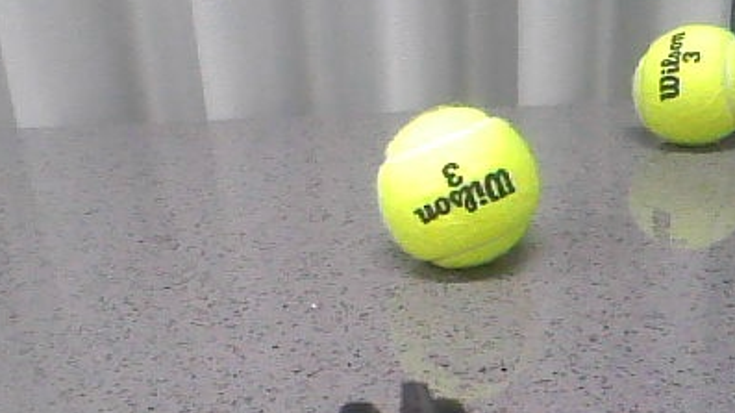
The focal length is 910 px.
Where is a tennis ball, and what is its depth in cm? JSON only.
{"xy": [458, 175], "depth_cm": 35.7}
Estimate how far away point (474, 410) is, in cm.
28.8
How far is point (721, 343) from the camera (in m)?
0.32
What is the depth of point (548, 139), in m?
0.57
